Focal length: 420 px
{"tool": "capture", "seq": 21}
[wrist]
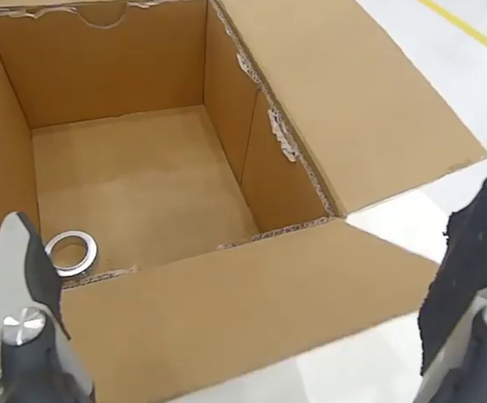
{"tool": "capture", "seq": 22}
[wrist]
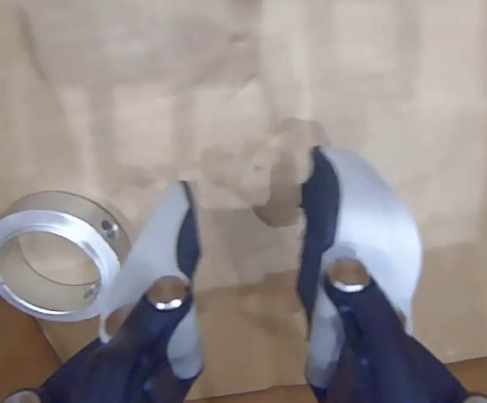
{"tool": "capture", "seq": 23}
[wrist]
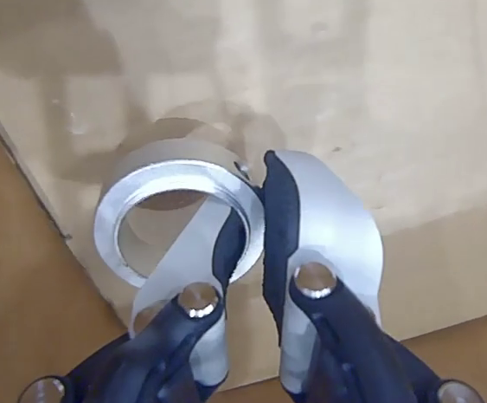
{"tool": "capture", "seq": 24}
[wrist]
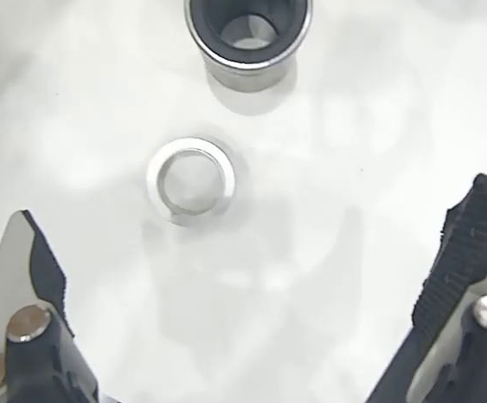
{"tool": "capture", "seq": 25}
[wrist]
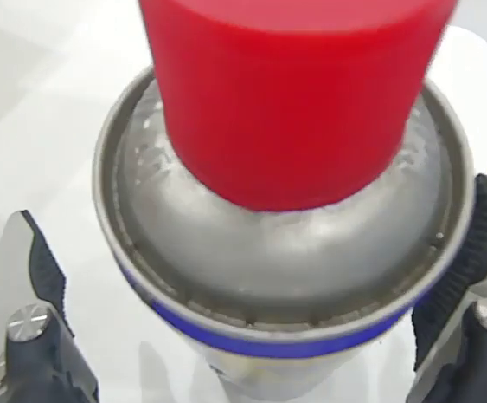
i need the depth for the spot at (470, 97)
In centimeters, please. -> 26.4 centimetres.
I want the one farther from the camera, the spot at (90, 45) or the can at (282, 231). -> The spot at (90, 45).
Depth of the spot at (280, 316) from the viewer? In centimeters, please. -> 7.7 centimetres.
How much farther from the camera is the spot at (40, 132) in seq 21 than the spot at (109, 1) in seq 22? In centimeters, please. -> 38.8 centimetres.
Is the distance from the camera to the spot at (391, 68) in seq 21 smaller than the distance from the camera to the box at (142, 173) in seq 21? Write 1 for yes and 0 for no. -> 1
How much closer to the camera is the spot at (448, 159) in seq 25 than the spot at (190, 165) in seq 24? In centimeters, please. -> 16.1 centimetres.
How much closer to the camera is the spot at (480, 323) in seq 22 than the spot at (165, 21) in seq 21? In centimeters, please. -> 27.2 centimetres.
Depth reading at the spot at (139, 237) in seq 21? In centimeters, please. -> 43.8 centimetres.
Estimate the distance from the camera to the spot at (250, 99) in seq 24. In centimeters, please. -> 23.3 centimetres.
